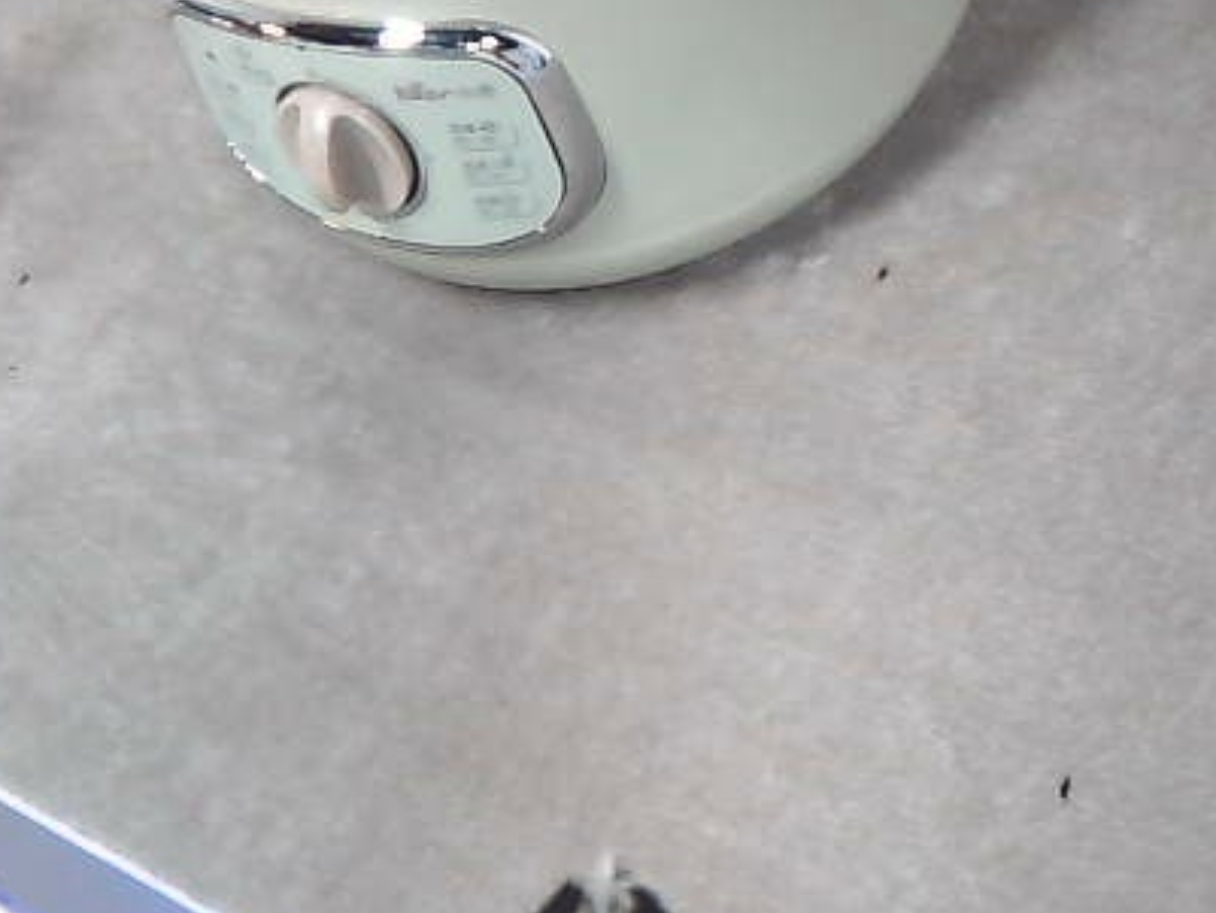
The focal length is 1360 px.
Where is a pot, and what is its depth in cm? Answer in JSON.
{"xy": [686, 104], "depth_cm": 34.2}
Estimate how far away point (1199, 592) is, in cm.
34.4
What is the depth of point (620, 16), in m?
0.317
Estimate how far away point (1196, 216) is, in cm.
38.6
